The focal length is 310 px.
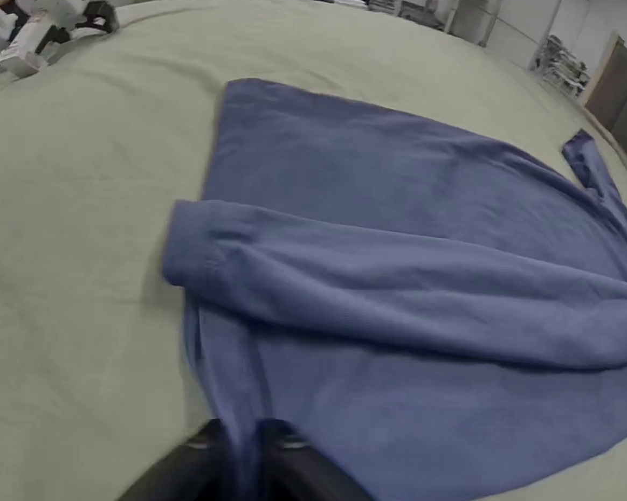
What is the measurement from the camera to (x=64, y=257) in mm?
129

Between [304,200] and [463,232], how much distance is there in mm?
103

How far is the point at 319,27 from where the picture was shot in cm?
45.0

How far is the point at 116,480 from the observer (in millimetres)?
78

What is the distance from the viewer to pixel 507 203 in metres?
0.218

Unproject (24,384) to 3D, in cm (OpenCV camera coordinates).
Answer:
(-13.1, 6.0, 8.6)

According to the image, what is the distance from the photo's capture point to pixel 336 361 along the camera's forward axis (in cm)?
12.6

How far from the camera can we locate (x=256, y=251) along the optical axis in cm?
13.1

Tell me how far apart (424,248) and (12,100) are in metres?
0.490

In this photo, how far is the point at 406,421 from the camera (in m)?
0.117

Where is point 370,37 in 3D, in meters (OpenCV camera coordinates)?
(0.117, -0.377, 0.463)

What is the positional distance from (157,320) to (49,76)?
1.416 ft

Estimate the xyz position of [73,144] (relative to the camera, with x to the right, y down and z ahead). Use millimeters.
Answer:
(-185, -95, 185)

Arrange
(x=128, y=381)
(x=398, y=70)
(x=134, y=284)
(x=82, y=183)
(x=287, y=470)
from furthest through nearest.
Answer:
(x=398, y=70) → (x=82, y=183) → (x=134, y=284) → (x=128, y=381) → (x=287, y=470)

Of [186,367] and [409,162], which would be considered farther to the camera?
[409,162]

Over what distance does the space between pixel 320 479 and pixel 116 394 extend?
0.092 meters

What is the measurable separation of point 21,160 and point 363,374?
29.7 centimetres

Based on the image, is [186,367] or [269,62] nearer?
[186,367]

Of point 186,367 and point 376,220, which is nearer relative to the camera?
point 186,367

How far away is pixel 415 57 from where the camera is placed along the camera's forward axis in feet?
1.439

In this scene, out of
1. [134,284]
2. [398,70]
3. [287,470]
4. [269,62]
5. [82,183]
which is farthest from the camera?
[398,70]

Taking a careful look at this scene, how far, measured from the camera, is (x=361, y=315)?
0.421 feet
